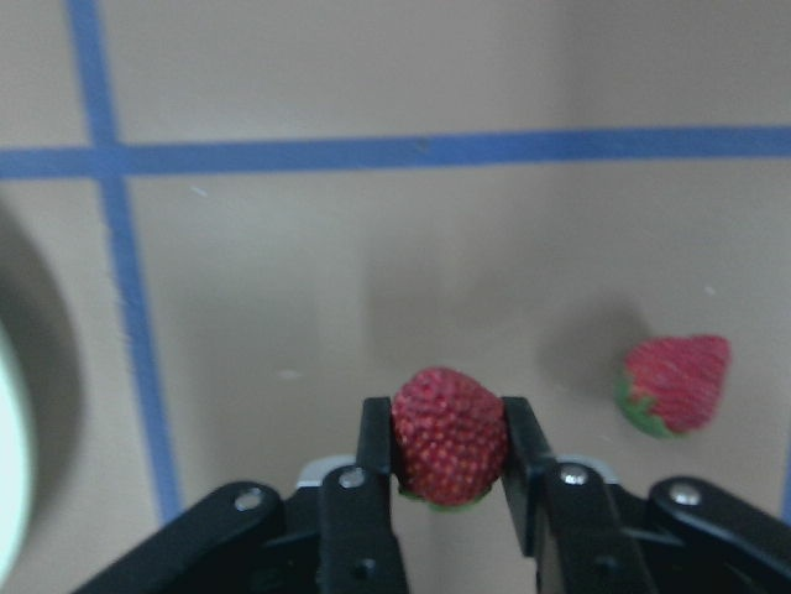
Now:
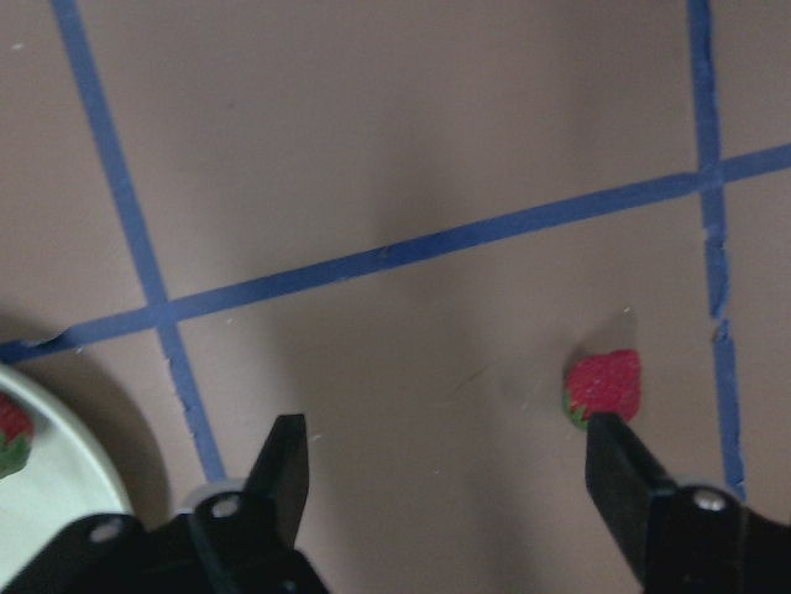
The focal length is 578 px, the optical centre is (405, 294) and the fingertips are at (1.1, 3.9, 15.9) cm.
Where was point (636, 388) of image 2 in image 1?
[718, 386]
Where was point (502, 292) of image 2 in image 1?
[563, 232]
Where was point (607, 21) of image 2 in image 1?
out of view
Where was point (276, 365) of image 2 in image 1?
[253, 266]
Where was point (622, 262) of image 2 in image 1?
[717, 226]
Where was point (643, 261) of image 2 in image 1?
[743, 230]
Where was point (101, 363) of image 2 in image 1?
[15, 212]
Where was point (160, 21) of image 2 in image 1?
out of view
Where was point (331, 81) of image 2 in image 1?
out of view
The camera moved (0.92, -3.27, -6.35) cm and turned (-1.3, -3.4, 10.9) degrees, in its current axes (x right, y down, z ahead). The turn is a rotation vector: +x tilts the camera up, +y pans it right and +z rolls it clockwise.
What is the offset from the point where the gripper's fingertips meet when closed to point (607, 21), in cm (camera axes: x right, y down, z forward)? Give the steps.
Same point in image 1: out of view, so can't triangulate
Estimated depth ≈ 22.4 cm
Right of the camera = (x - centre x) · depth / focal length = (607 - 405) · 22.4 / 578 = 7.8 cm
Down from the camera = (y - centre y) · depth / focal length = (21 - 294) · 22.4 / 578 = -10.6 cm
Offset = (right, down, depth) - fingertips = (7.8, -10.6, 22.4) - (1.1, 3.9, 15.9) = (6.7, -14.5, 6.5) cm
Would the fingertips close on that exact spot? no
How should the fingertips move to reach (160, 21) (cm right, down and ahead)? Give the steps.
Same point in image 1: out of view, so can't triangulate
Estimated depth ≈ 22.2 cm
Right of the camera = (x - centre x) · depth / focal length = (160 - 405) · 22.2 / 578 = -9.4 cm
Down from the camera = (y - centre y) · depth / focal length = (21 - 294) · 22.2 / 578 = -10.5 cm
Offset = (right, down, depth) - fingertips = (-9.4, -10.5, 22.2) - (1.1, 3.9, 15.9) = (-10.5, -14.4, 6.3) cm
Would the fingertips close on that exact spot? no
